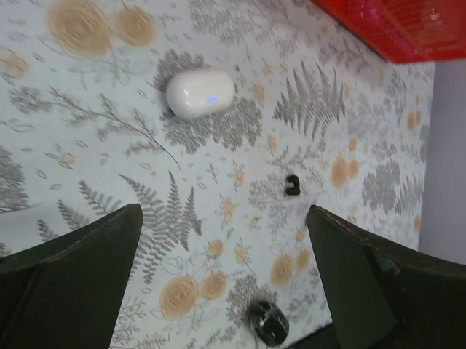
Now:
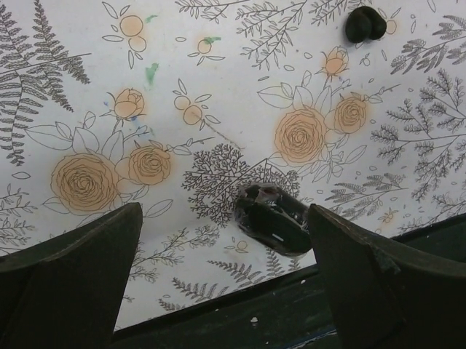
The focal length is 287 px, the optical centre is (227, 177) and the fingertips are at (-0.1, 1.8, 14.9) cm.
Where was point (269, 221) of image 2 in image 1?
[272, 324]
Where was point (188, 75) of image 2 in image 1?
[244, 235]
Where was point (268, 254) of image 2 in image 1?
[255, 346]
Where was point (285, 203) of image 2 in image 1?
[278, 313]
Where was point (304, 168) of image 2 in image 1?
[280, 290]
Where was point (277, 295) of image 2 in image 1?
out of view
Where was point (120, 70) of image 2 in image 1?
[216, 229]
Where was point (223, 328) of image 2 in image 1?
out of view
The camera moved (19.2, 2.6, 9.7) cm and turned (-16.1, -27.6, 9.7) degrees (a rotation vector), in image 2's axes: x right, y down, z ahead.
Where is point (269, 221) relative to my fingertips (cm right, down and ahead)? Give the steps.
Same point in image 1: (272, 324)
Lens distortion: small
With the camera's turn undone = (272, 324) rotated by (16.1, 27.6, -9.7) degrees = (448, 230)
Disparity in x = 448 - 269 = 179 px
Pixels from centre = 448 - 227 = 221 px
Depth = (focal length × move right - pixels from centre × move ahead) / disparity = (287 × 19.2 - 221 × 9.7) / 179 = (5510.4 - 2143.7) / 179 = 3366.7 / 179 = 18.8 cm
Right of the camera = (x - centre x) × depth / focal length = (269 - 227) × 18.8 / 287 = 2.8 cm
Down from the camera = (y - centre y) × depth / focal length = (221 - 177) × 18.8 / 287 = 2.9 cm
From the fingertips = (right, down, depth) - fingertips = (2.8, 2.9, 18.8) - (-0.1, 1.8, 14.9) = (2.9, 1.1, 3.9) cm
Between the fingers? no
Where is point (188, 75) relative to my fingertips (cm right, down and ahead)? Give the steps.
Same point in image 1: (244, 235)
Lens distortion: small
With the camera's turn undone = (244, 235) rotated by (16.1, 27.6, -9.7) degrees = (402, 138)
Disparity in x = 402 - 188 = 214 px
Pixels from centre = 402 - 227 = 175 px
Depth = (focal length × move right - pixels from centre × move ahead) / disparity = (287 × 19.2 - 175 × 9.7) / 214 = (5510.4 - 1697.5) / 214 = 3812.9 / 214 = 17.8 cm
Right of the camera = (x - centre x) × depth / focal length = (188 - 227) × 17.8 / 287 = -2.4 cm
Down from the camera = (y - centre y) × depth / focal length = (75 - 177) × 17.8 / 287 = -6.3 cm
From the fingertips = (right, down, depth) - fingertips = (-2.4, -6.3, 17.8) - (-0.1, 1.8, 14.9) = (-2.3, -8.1, 2.9) cm
Between the fingers? no
